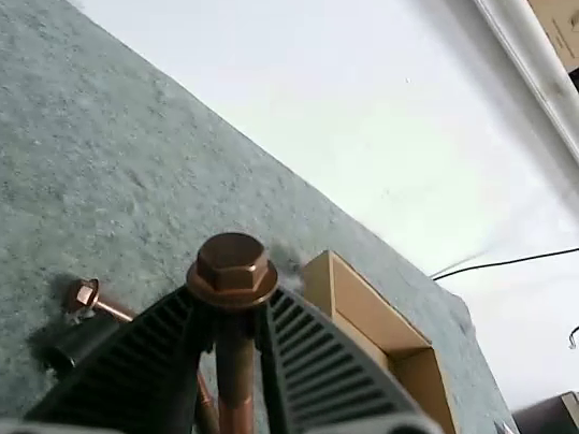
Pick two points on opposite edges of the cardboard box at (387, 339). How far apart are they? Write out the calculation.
True span ≈ 16.5 cm
Endpoints: (309, 262), (447, 398)
Apparent span = √((447 - 309)² + (398 - 262)²) = 194 px
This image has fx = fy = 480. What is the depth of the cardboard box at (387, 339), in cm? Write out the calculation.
Depth = focal length × true span / apparent span = 480 × 16.5 / 194 = 40.8 cm
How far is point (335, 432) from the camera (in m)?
0.076
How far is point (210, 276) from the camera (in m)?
0.113
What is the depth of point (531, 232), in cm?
69.5
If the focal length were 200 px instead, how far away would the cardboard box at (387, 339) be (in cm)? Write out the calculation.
Depth = focal length × true span / apparent span = 200 × 16.5 / 194 = 17.0 cm
